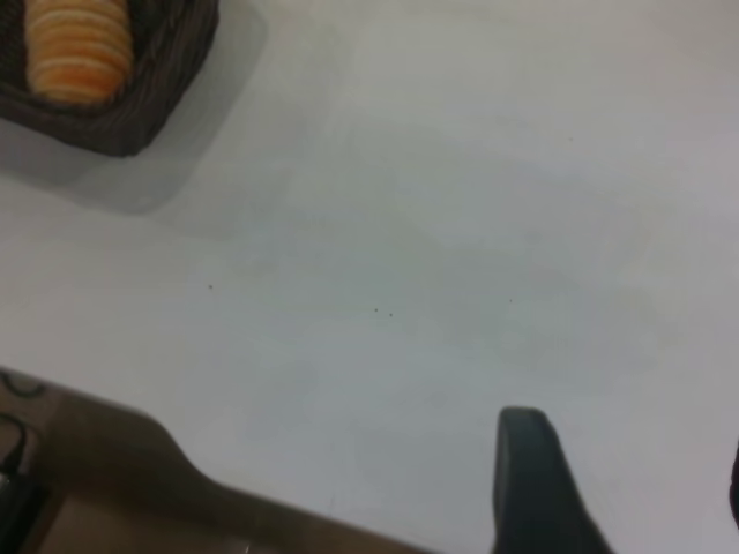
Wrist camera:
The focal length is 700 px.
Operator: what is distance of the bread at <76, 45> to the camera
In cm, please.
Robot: 43.8 centimetres
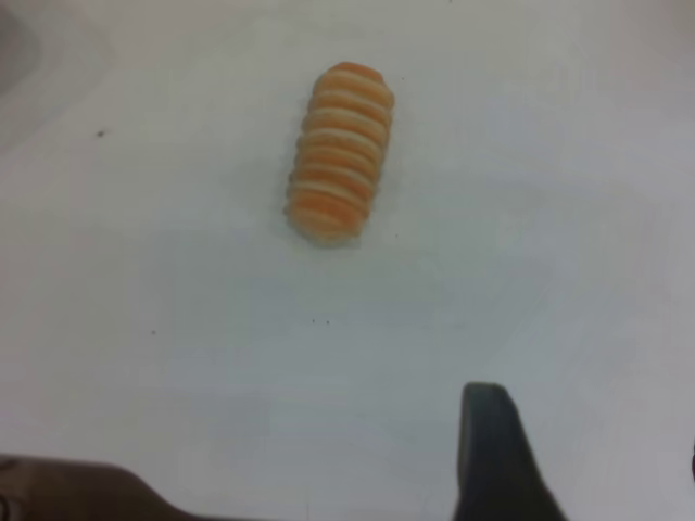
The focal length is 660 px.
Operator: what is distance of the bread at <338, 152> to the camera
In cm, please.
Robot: 45.5 centimetres
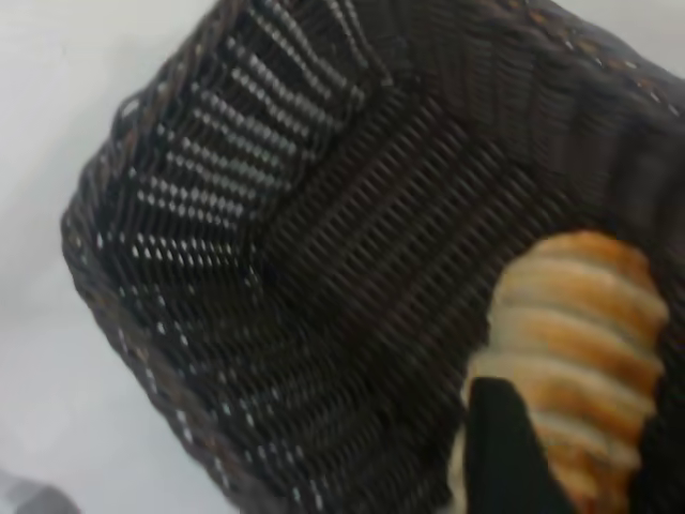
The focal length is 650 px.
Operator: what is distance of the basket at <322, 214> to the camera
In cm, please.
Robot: 35.8 centimetres
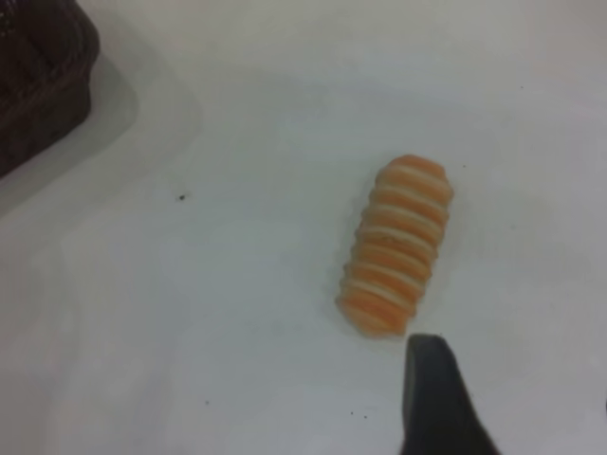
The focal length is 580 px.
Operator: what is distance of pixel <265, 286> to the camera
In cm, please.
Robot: 46.0 centimetres
